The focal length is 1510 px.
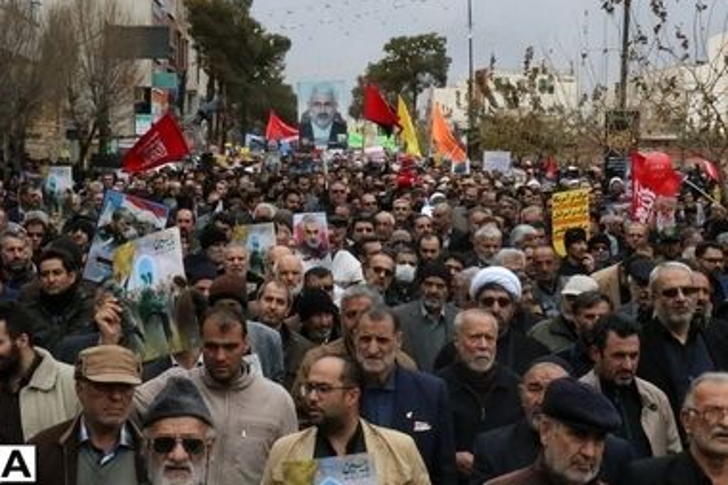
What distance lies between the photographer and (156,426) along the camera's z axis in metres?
4.94

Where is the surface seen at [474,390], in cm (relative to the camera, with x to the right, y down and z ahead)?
(53, 71, 722)

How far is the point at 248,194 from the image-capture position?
21609mm

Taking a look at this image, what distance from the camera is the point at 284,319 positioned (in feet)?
29.6

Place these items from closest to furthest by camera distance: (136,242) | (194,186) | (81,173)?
(136,242), (194,186), (81,173)

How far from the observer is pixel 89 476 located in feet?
18.2

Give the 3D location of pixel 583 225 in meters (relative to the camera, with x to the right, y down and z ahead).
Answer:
(2.17, -0.17, 14.95)

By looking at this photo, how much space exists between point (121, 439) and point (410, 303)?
4.42 meters

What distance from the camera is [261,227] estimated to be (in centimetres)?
1180

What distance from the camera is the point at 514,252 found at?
437 inches

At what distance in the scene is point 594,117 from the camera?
41506 mm

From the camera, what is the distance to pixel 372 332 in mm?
6830

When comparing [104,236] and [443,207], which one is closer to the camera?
[104,236]

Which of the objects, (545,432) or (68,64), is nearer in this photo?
(545,432)

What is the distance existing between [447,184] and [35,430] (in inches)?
854

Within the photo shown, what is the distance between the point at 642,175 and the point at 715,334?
377 inches

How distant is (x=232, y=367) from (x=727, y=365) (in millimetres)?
3346

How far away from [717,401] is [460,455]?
1.72 metres

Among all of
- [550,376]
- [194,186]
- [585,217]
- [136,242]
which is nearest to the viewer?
[550,376]

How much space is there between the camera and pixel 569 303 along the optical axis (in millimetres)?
9025

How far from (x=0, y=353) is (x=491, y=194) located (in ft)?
53.5

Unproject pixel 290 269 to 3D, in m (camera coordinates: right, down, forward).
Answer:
(-0.50, 0.18, 10.26)

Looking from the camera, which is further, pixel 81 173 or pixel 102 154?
pixel 102 154
